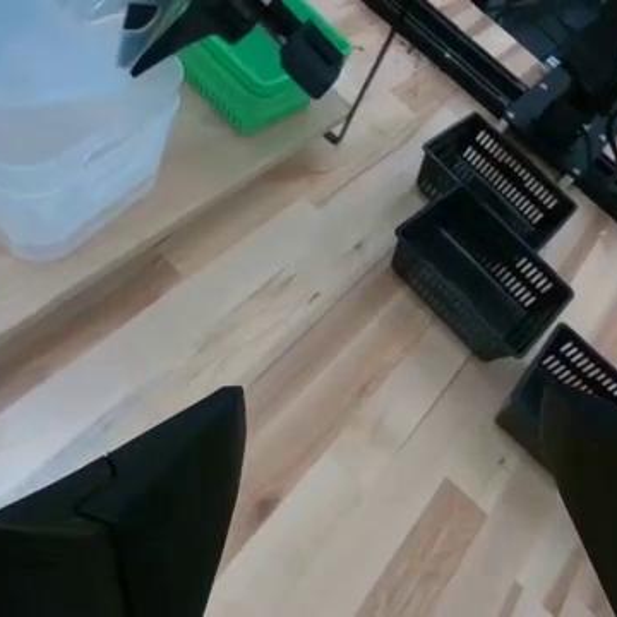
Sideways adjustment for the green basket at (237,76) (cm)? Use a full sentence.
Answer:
The lateral offset of the green basket at (237,76) from the gripper fingertips is 9.5cm to the left.
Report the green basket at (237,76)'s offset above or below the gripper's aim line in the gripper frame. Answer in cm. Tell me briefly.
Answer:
The gripper should go 8.3cm up.
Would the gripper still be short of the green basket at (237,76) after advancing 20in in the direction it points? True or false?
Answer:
False.
